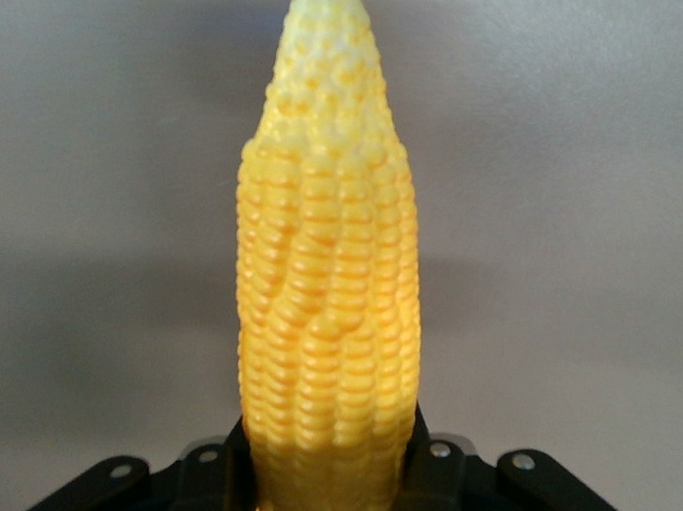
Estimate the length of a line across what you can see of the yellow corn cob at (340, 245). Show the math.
Physical span: about 4.1 cm
Endpoints: (238, 248), (415, 244)
Span in the image = sqrt((415 - 238)^2 + (248 - 244)^2) = 177 px
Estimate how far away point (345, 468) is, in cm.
11.2
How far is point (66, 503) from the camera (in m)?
0.096
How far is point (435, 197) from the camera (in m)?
0.174
